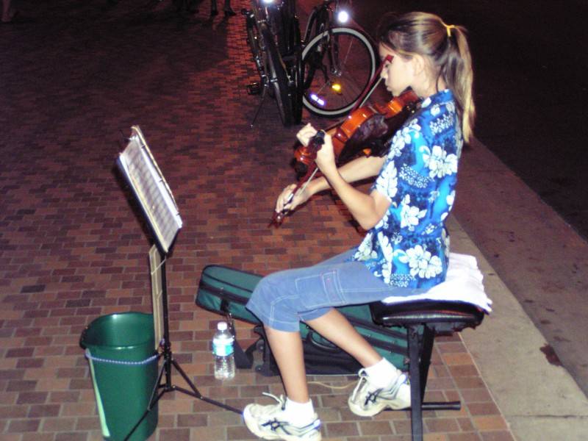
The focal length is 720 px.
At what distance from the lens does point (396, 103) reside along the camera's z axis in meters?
3.21

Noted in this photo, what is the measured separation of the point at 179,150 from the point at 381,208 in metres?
3.93

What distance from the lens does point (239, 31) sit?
1091 cm

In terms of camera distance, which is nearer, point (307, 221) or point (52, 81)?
point (307, 221)

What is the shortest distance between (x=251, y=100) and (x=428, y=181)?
5300 mm

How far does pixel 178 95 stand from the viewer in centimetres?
795

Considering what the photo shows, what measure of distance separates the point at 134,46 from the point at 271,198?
5.21 m

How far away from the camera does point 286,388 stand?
3271 mm

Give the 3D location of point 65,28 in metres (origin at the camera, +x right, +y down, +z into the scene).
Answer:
(-3.45, -2.90, 10.94)

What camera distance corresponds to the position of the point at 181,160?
6.27 m

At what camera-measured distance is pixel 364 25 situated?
1187 centimetres

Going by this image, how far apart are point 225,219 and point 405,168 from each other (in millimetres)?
2707

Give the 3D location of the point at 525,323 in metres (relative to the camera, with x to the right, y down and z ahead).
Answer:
(1.36, 0.60, 4.25)

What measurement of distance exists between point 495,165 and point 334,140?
3.89 m

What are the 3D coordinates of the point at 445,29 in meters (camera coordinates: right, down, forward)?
(0.60, -0.76, 2.87)

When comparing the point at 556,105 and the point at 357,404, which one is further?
the point at 556,105

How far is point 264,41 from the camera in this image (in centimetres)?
671

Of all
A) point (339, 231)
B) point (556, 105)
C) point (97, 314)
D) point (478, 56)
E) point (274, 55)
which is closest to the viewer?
point (97, 314)

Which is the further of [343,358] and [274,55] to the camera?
[274,55]

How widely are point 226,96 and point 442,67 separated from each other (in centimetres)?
529

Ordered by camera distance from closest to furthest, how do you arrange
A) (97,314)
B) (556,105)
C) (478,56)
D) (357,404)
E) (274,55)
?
(357,404) → (97,314) → (274,55) → (556,105) → (478,56)

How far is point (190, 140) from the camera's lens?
672 cm

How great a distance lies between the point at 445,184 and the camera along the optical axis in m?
2.85
